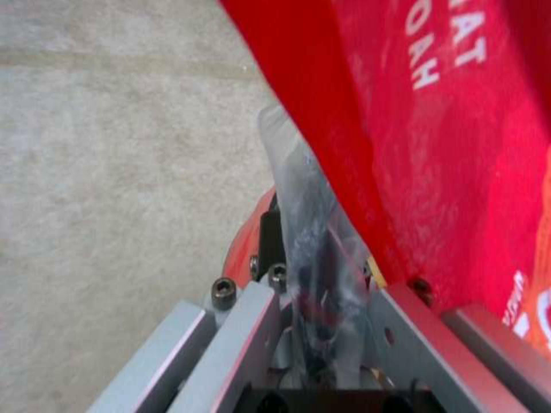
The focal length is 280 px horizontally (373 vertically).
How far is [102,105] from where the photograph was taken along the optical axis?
0.52m

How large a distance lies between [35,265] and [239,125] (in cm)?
39.4

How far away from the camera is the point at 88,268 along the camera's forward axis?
0.39 meters

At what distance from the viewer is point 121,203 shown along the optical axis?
447 mm

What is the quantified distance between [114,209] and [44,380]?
0.19 meters

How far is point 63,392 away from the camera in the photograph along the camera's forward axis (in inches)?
12.80

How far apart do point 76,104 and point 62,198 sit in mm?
157

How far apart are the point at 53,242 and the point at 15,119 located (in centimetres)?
18.9

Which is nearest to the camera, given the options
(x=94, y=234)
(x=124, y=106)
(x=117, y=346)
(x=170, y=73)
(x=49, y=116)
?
(x=117, y=346)

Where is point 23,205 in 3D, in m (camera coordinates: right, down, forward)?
(-0.356, 0.000, 0.395)

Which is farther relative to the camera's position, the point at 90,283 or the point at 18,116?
the point at 18,116

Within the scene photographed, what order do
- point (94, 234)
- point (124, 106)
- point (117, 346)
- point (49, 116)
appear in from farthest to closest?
point (124, 106) → point (49, 116) → point (94, 234) → point (117, 346)

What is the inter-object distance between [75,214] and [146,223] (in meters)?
0.10

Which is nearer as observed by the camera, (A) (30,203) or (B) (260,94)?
(A) (30,203)

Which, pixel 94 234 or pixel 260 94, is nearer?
pixel 94 234

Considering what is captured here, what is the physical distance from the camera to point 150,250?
43.3cm

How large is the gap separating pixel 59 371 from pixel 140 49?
498 millimetres

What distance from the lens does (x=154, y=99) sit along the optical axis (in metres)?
0.56

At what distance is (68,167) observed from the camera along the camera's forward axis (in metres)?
0.44

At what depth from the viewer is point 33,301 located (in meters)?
0.35

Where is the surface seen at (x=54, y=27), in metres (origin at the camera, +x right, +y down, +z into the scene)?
(-0.442, -0.269, 0.558)

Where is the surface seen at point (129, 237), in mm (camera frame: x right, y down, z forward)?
(-223, 37, 429)

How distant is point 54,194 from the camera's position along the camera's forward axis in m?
0.41
